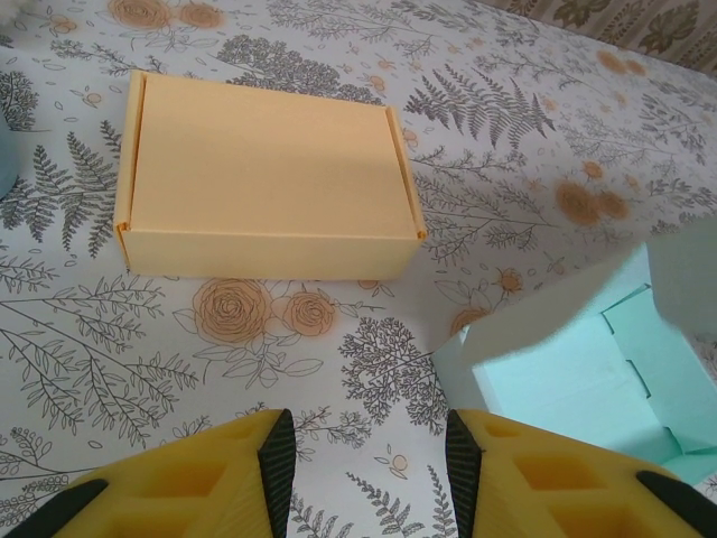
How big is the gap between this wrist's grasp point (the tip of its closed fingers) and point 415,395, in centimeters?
15.2

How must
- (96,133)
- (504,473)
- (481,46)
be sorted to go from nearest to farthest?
(504,473) < (96,133) < (481,46)

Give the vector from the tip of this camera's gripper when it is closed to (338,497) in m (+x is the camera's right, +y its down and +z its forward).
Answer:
(-0.013, 0.072, 0.109)

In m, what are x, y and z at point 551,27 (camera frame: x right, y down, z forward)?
(0.222, -0.284, 0.507)

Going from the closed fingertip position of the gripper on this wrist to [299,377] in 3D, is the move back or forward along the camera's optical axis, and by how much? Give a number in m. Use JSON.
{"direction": "forward", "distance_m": 0.130}

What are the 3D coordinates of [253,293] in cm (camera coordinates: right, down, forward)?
(-5.9, 1.3, 23.7)

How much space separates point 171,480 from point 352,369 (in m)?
0.168

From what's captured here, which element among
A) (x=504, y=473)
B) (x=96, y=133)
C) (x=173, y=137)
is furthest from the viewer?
(x=96, y=133)

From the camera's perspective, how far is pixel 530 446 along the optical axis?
71 mm

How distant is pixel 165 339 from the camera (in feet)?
0.694

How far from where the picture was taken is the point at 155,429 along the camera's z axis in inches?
7.57

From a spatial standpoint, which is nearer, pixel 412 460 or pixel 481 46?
pixel 412 460

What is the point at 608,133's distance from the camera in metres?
0.434

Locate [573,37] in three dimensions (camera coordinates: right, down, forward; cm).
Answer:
(24.9, -27.5, 51.1)

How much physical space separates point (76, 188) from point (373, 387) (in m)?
0.192

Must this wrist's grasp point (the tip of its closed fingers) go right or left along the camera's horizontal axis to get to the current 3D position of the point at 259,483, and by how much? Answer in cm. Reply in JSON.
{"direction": "left", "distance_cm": 1.8}

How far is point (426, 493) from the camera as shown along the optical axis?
0.216 meters

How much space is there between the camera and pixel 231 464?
0.068 metres

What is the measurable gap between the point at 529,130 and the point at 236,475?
40.0cm

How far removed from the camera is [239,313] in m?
0.229

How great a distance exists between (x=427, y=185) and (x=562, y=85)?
24.5 centimetres

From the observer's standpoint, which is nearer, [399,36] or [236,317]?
[236,317]

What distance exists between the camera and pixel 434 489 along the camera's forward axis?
218 millimetres

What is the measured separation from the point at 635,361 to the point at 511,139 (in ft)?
0.662

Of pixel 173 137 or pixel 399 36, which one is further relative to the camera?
pixel 399 36

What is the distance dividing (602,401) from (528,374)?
2.14 inches

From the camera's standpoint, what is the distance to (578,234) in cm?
34.5
